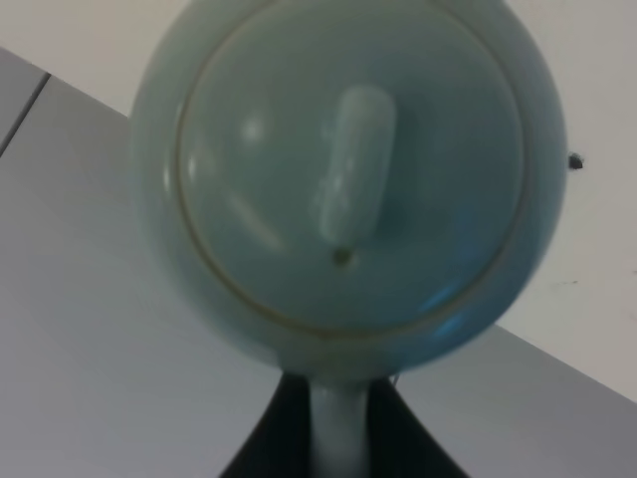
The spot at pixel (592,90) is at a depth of 21cm.
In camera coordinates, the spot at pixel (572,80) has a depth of 21cm.
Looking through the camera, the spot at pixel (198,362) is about 49cm away.
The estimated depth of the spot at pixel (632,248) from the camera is 31cm.
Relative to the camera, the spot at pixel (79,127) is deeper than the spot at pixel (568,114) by 19cm.
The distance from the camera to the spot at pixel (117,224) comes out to 48cm.
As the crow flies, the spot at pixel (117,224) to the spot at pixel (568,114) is 36cm.
